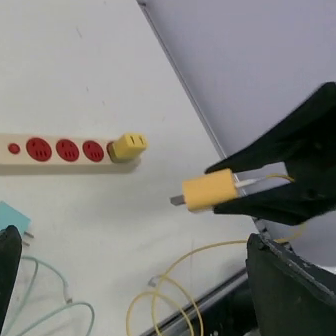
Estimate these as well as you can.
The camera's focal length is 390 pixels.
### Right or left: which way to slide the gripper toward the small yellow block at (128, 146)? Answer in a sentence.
The lateral correction needed for the small yellow block at (128, 146) is to the left.

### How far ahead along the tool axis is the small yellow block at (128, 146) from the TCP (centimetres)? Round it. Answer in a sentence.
The approach depth from the fingertips to the small yellow block at (128, 146) is about 33 centimetres.

